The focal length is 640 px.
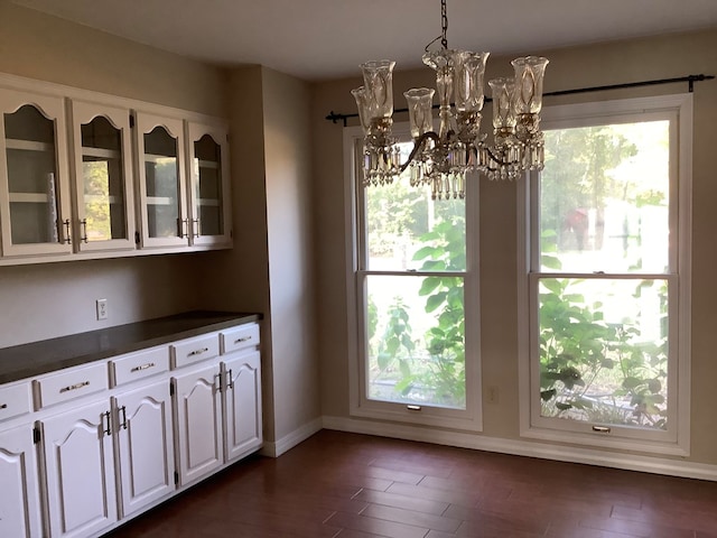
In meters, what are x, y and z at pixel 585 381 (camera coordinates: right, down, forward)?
(1.35, 0.67, 3.81)

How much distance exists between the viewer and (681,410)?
3570mm

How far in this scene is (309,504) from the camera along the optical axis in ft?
10.9

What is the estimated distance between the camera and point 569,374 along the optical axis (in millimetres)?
3844

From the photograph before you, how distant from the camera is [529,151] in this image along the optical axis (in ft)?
6.53

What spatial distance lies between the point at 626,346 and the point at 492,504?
123cm

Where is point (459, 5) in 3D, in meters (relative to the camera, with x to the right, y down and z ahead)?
(0.45, -1.18, 2.87)

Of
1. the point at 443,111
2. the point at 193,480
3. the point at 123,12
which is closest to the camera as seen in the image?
the point at 443,111

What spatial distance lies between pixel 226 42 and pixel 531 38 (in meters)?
1.63

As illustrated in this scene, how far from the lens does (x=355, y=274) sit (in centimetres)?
440

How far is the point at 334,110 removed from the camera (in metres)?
4.35

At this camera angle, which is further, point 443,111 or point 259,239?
point 259,239

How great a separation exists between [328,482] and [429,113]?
90.1 inches

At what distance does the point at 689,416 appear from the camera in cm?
356

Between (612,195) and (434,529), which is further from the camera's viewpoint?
(612,195)

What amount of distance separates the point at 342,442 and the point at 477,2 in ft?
9.24

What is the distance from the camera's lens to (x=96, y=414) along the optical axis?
2.88 m

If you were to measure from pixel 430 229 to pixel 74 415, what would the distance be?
2.38m

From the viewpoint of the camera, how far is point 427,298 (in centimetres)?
425

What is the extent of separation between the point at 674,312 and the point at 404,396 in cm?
177

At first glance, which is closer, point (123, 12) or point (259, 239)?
point (123, 12)

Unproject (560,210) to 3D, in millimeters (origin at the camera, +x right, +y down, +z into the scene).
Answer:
(1198, -348, 3795)

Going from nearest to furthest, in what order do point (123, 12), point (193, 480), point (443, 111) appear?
point (443, 111) < point (123, 12) < point (193, 480)
